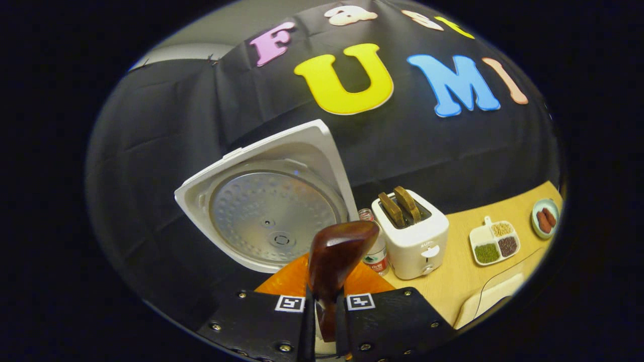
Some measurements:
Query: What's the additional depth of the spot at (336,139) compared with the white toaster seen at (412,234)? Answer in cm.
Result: 29.7 cm, approximately.
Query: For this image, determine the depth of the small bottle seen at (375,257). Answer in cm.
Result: Close to 27.2 cm.
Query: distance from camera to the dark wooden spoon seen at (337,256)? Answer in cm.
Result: Approximately 6.8 cm.
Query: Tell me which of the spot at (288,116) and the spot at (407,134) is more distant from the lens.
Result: That's the spot at (288,116).
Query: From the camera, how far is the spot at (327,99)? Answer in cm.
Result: Maybe 47.7 cm.
